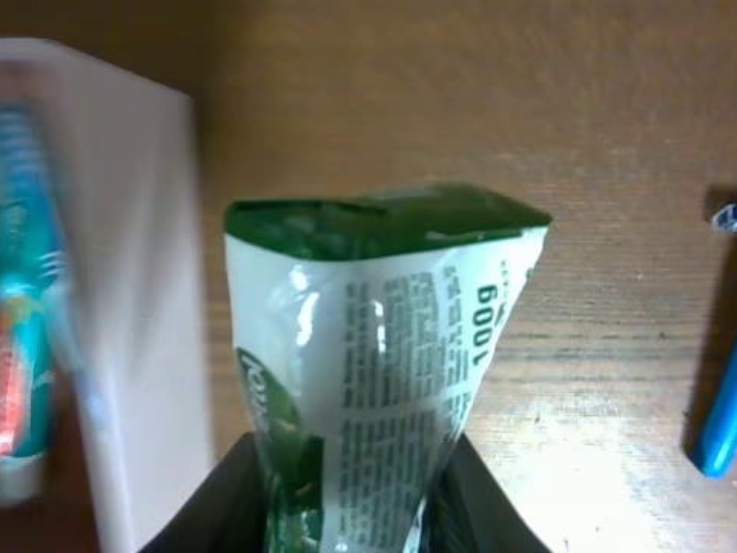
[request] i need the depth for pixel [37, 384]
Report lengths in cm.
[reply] about 19.5 cm
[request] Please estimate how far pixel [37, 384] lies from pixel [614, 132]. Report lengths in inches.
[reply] about 10.0 in
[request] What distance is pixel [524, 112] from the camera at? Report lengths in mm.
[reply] about 197 mm
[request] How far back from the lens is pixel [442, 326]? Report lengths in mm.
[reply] about 66 mm
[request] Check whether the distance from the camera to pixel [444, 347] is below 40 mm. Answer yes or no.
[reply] no
